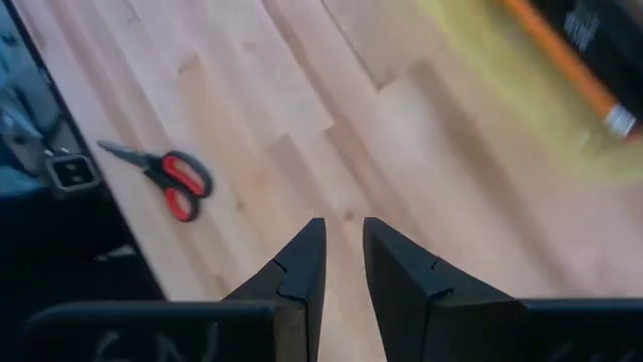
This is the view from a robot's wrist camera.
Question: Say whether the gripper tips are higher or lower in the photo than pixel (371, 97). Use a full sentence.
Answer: In the photo, the gripper tips appear lower than pixel (371, 97).

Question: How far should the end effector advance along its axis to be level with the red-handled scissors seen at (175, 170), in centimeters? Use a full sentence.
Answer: In the gripper's forward direction, the gap from the tips to the red-handled scissors seen at (175, 170) measures 24.4 cm.

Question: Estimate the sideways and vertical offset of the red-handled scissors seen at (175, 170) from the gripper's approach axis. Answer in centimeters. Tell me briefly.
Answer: Move 17.0 cm to the left and 6.2 cm down.

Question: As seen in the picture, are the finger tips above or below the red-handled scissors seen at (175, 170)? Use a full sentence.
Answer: The finger tips appear below the red-handled scissors seen at (175, 170) in the picture.

